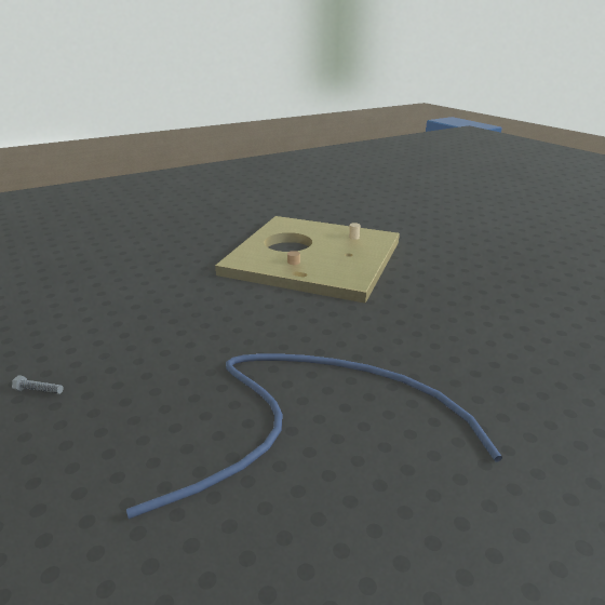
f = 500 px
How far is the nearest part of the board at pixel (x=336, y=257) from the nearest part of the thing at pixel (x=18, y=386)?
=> approximately 160 millimeters
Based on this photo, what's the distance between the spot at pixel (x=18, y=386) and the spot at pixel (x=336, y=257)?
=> approximately 248 millimeters
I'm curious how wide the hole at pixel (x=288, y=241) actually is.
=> approximately 43 millimeters
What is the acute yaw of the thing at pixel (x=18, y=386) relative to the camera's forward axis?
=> approximately 78°
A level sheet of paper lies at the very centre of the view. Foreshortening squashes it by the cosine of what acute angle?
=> approximately 60°
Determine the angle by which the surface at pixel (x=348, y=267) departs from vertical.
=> approximately 90°
